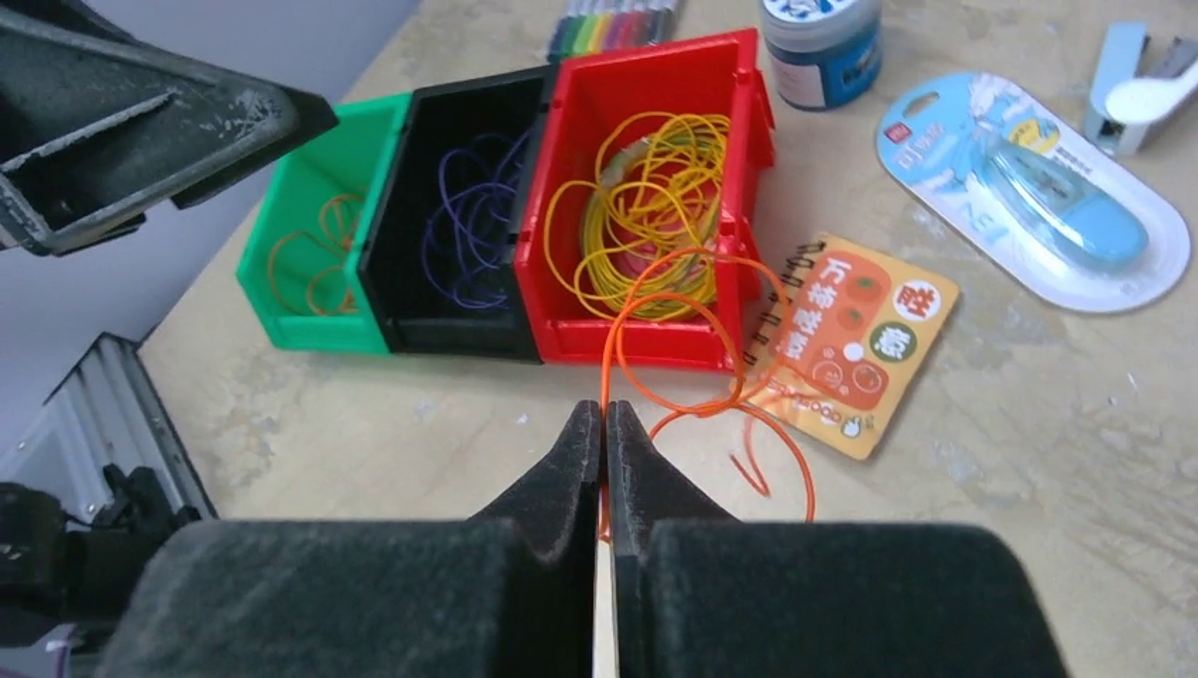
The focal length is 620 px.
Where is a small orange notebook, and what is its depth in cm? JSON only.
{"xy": [870, 304], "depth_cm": 32.1}
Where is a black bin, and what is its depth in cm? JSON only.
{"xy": [434, 267], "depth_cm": 43.0}
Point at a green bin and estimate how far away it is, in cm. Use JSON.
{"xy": [338, 163], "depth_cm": 49.8}
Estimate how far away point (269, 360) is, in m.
0.519
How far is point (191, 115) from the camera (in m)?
0.191
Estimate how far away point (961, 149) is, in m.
0.337
